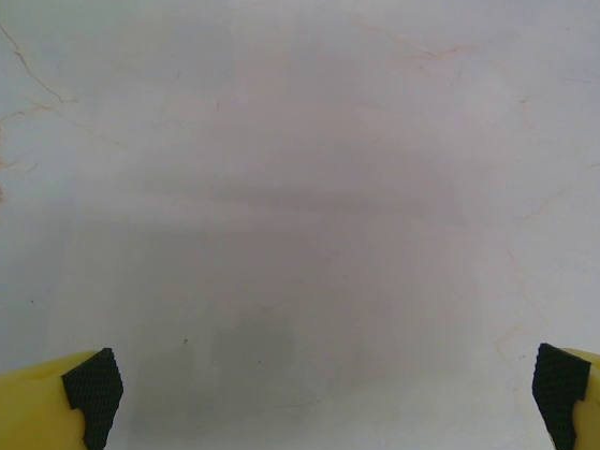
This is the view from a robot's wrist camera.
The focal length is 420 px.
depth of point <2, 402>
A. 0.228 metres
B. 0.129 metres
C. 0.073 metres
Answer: C
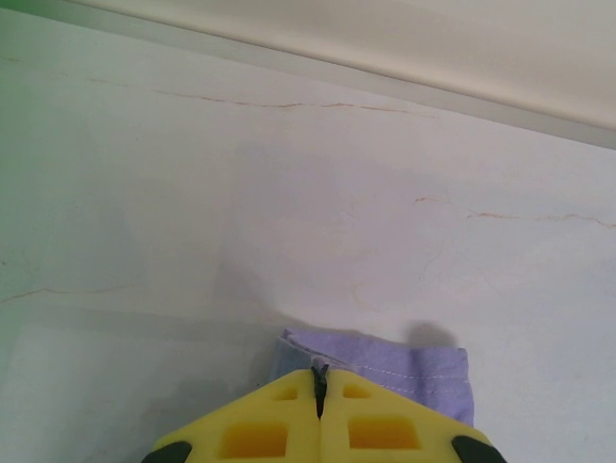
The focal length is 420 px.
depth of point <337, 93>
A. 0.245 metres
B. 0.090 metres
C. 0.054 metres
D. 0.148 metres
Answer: A
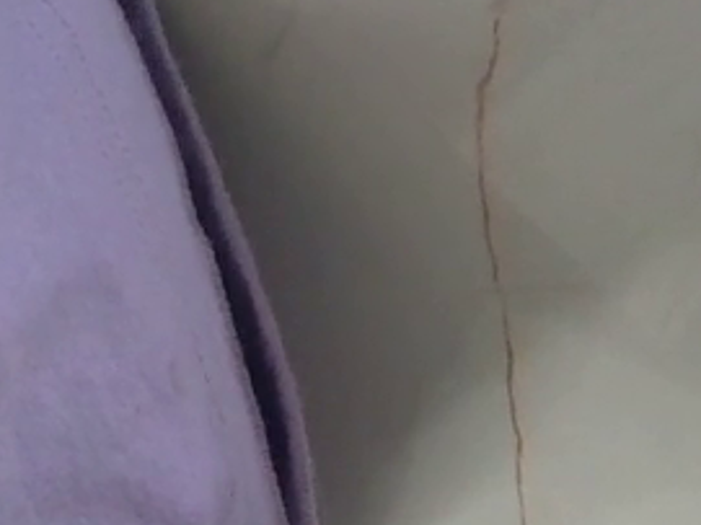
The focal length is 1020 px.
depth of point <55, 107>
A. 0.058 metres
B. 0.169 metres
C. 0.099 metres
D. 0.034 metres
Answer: B
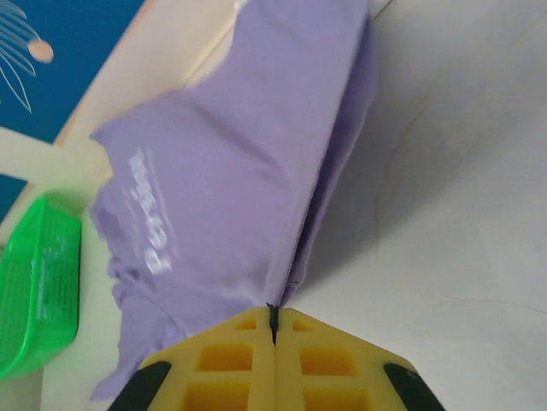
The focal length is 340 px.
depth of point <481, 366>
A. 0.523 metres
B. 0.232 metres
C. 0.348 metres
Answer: B
